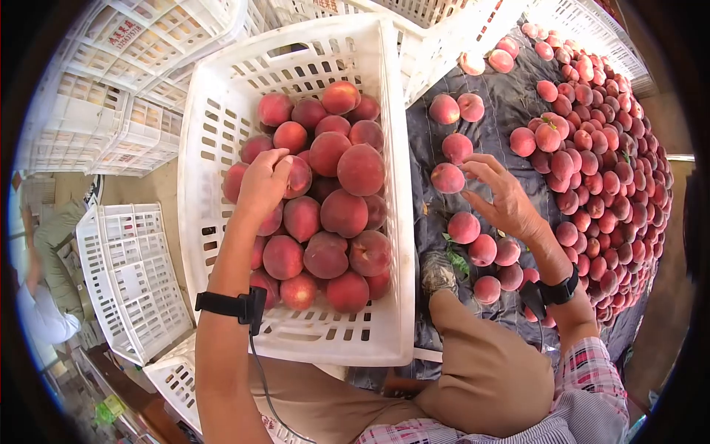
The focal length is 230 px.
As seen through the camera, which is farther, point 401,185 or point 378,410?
point 378,410

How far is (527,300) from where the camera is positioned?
26.1cm

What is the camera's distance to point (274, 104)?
0.403 metres

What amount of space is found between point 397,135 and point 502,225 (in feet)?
0.583

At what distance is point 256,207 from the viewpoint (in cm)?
25.3

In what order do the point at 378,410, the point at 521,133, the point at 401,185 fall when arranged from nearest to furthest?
the point at 401,185 < the point at 378,410 < the point at 521,133

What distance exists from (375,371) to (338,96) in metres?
0.718

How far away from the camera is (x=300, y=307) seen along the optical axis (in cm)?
39.4

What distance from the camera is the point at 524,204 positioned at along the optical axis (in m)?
0.236

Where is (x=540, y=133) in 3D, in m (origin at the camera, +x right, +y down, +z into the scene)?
(0.469, -0.242, 0.395)

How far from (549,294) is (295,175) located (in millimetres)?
449

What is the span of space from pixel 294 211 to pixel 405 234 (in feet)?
0.668

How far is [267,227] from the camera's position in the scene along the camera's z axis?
365 millimetres

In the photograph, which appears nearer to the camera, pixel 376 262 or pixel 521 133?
pixel 376 262

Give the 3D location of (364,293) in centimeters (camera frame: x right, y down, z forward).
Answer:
(1.4, 11.4, 39.0)

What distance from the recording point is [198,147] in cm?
29.8

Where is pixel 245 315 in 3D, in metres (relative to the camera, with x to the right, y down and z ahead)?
(-0.127, 0.100, 0.224)

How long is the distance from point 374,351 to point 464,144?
46.3 cm

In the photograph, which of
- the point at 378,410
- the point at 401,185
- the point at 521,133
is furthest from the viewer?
the point at 521,133

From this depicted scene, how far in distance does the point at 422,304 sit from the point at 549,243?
0.398 meters

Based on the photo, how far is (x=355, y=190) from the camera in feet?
1.071

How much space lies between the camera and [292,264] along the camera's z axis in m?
0.377

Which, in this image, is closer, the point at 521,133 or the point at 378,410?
the point at 378,410
